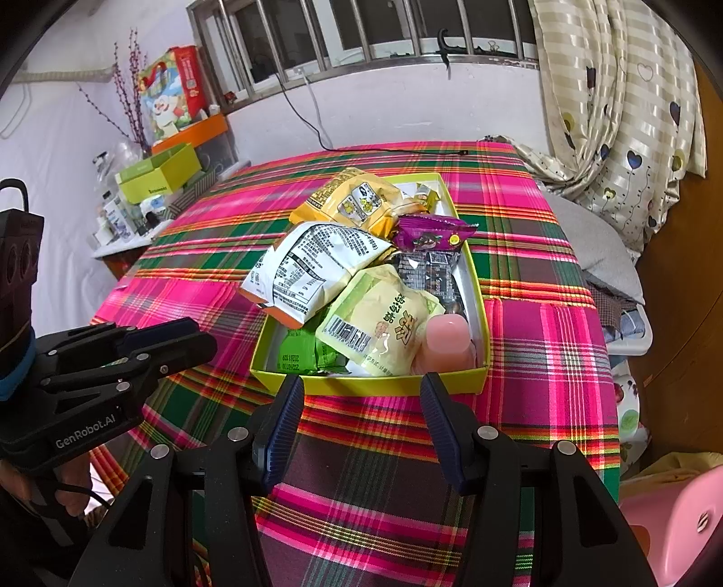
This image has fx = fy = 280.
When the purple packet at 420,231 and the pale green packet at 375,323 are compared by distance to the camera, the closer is the pale green packet.
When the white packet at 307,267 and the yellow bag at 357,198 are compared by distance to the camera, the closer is the white packet.
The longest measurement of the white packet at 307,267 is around 8.1 centimetres.
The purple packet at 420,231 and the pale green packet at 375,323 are 8.6 centimetres apart.
